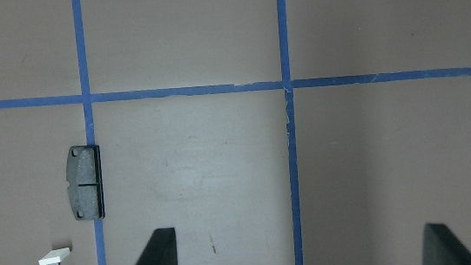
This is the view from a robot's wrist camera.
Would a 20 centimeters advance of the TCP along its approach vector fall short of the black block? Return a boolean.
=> true
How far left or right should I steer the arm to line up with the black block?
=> 23 centimeters to the left
